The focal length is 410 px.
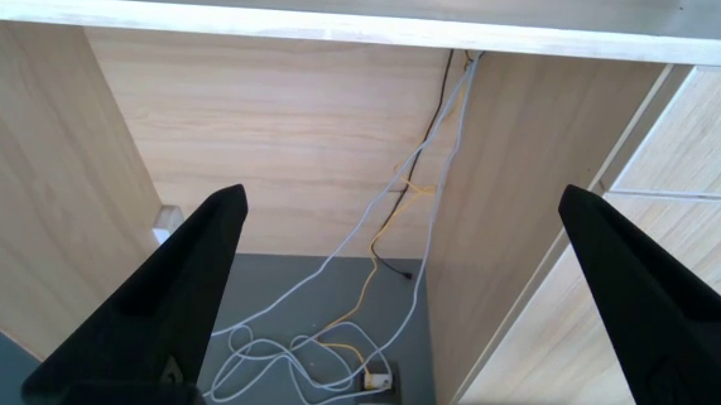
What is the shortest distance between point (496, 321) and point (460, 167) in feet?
1.28

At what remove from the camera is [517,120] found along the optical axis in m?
0.65

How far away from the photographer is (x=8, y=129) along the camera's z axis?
2.327ft

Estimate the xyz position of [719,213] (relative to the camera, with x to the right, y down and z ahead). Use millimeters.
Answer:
(322, 10, 365)

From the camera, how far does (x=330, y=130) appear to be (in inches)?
40.08

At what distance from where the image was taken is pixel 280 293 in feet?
4.21

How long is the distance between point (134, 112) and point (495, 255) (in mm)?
863

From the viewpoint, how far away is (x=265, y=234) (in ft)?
4.28

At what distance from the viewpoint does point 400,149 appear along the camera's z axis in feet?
3.43

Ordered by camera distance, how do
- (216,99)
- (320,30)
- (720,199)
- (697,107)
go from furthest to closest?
(216,99) → (720,199) → (697,107) → (320,30)

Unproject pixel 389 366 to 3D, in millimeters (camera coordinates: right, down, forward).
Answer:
(82, 451, 1141)

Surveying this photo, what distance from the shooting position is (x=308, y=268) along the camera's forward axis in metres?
1.34

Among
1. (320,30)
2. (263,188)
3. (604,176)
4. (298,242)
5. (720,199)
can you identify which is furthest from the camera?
(298,242)

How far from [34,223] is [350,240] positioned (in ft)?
2.54

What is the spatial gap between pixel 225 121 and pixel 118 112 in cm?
23.6

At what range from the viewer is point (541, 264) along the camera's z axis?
1.759 ft

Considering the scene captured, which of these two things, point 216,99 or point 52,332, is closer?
point 52,332

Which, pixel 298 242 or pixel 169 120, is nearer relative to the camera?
pixel 169 120

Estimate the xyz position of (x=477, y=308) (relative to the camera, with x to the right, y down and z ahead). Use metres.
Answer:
(0.223, 0.201, 0.783)

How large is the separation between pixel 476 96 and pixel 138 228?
2.864 feet

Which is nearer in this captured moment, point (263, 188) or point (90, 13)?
point (90, 13)

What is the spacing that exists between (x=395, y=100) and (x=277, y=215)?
510 millimetres

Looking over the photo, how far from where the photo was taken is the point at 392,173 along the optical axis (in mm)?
1104
